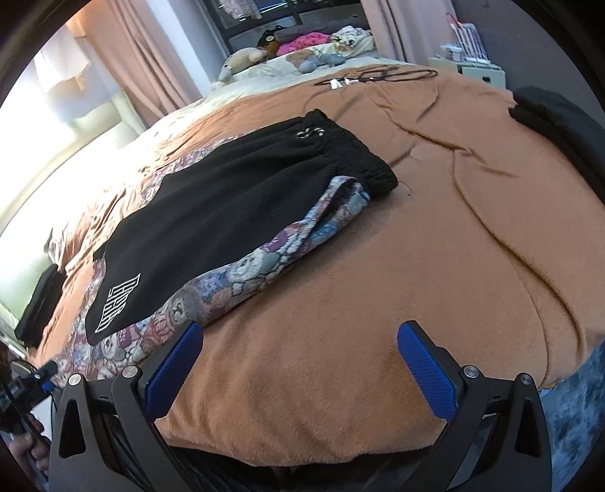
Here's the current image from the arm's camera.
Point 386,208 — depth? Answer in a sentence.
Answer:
The z-distance from the camera to point 386,208 is 19.6cm.
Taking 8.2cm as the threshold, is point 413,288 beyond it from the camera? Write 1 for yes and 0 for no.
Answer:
1
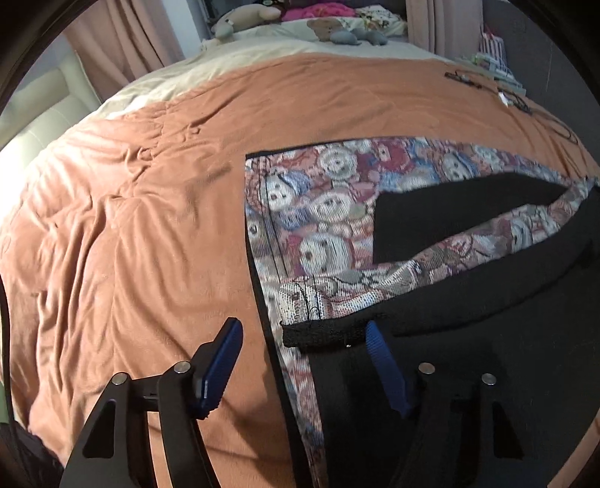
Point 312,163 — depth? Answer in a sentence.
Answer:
The z-distance from the camera to point 312,163 is 18.5cm.
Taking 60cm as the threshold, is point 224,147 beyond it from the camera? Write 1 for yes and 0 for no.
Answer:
0
